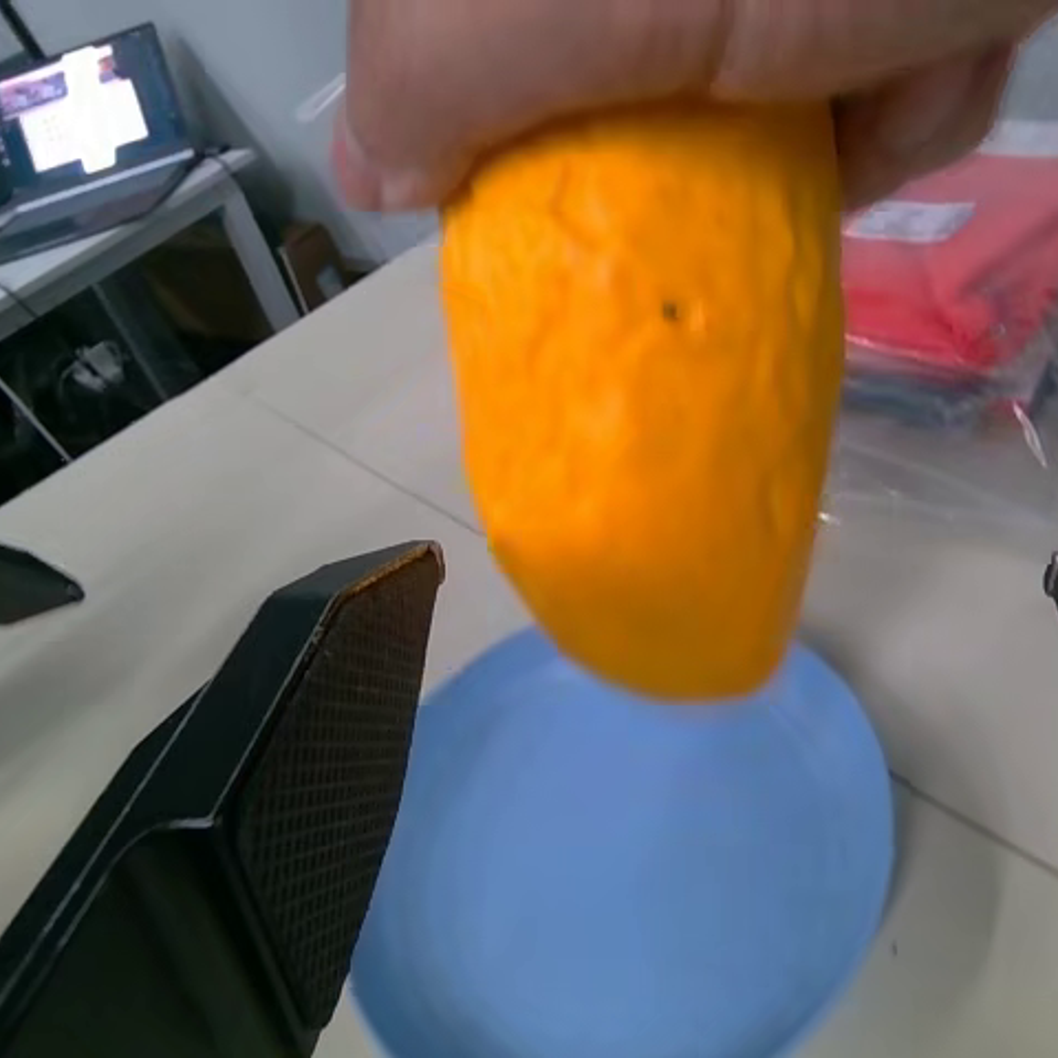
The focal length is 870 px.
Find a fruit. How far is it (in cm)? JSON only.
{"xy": [651, 400], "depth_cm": 9.3}
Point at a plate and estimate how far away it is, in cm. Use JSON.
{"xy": [629, 882], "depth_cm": 30.0}
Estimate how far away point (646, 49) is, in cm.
8.2
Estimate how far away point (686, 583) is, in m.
0.10
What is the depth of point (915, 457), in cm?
39.5
